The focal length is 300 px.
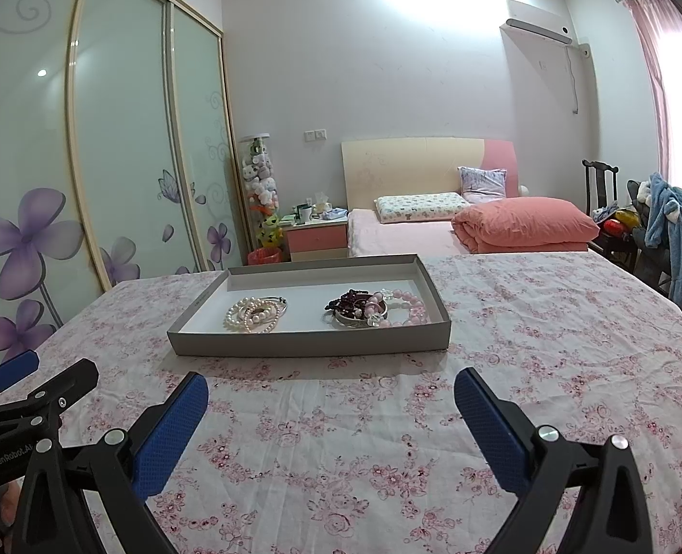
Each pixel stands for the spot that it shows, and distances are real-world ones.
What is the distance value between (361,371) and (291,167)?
2.28 m

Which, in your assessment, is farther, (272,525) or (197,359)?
(197,359)

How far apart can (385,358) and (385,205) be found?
1.85 m

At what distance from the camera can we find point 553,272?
43.3 cm

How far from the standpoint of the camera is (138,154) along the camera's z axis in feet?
3.63

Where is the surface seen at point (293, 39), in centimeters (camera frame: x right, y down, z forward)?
(-37.1, -197.6, 185.5)

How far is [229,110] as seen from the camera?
2.08 m

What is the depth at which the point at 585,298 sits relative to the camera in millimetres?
340

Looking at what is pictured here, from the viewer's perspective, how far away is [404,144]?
2.14 meters

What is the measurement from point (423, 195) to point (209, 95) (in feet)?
5.94

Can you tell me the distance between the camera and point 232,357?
317 millimetres

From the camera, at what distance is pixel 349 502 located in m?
0.15

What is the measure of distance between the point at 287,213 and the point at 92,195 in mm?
1706

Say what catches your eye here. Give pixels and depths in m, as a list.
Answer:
- shallow grey tray (309, 343): 0.299 m

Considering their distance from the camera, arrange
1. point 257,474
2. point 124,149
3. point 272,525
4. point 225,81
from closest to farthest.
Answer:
point 272,525 < point 257,474 < point 124,149 < point 225,81

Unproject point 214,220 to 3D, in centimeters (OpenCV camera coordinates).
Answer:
(-86.7, -39.4, 188.7)

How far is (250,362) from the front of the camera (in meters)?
0.31

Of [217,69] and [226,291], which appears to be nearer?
[226,291]
